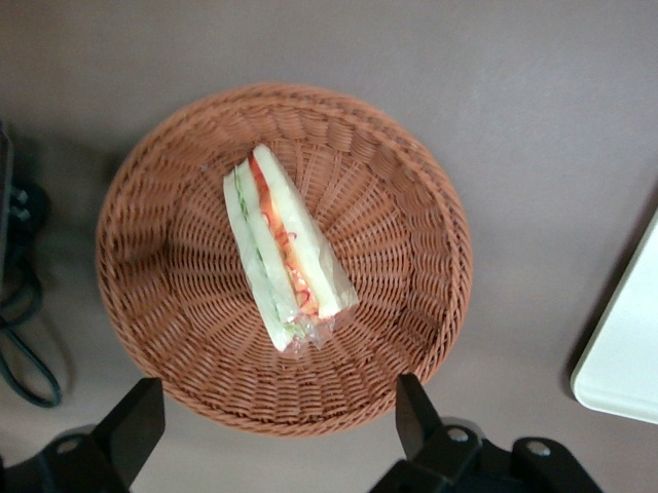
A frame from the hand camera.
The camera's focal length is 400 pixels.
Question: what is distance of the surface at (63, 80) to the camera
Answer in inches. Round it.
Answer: It's 13 in away.

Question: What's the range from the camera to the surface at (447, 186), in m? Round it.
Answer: Looks like 0.28 m.

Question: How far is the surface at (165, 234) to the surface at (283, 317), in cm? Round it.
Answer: My estimate is 16 cm.

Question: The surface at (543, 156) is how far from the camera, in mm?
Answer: Its depth is about 336 mm.

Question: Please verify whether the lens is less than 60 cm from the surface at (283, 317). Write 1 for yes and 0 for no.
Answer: 1

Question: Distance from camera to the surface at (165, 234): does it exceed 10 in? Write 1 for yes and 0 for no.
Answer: 1

